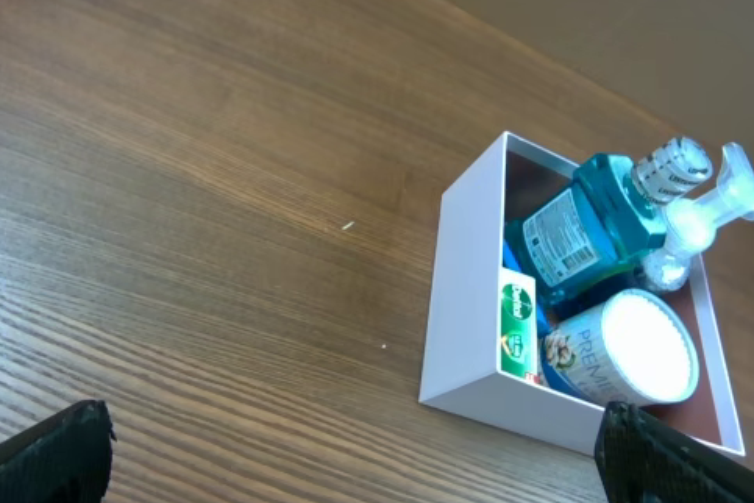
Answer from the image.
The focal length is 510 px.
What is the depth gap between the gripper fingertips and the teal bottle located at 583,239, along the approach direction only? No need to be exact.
25 cm
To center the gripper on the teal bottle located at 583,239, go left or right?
right
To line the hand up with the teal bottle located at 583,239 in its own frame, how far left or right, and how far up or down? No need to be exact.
right by 16 cm / down by 8 cm
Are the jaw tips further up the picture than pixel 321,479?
yes
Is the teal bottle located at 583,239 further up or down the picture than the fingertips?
up
